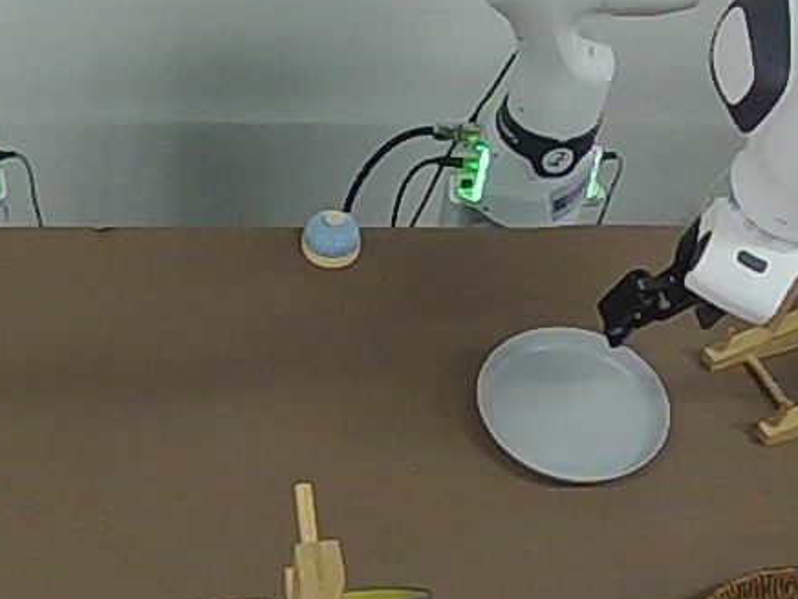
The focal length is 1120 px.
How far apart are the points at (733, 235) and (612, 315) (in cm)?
15.1
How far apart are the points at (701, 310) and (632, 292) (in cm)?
13.6
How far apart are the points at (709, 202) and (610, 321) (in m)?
0.137
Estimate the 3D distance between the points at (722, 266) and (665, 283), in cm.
10.6
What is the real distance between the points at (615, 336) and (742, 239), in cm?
18.6
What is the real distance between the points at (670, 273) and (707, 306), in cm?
11.5
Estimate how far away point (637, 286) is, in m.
0.906
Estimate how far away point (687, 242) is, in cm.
88.3
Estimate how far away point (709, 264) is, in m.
0.807
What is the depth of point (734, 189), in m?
0.801
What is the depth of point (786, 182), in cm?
75.6
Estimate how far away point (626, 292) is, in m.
0.920
